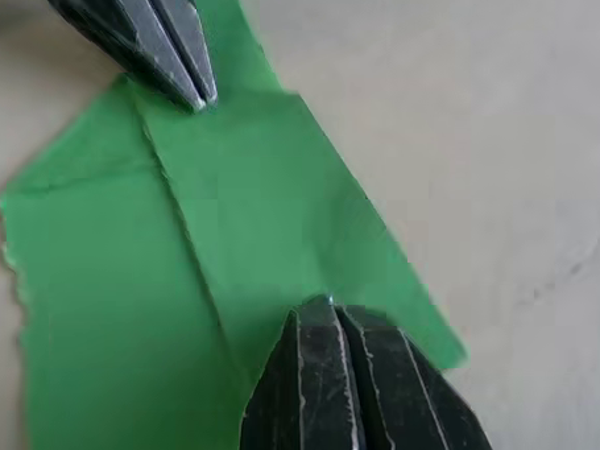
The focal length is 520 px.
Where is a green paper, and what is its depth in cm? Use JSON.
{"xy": [168, 232], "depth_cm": 11.5}
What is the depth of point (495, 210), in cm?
12.2
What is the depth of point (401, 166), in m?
0.126
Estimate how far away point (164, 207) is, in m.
0.118
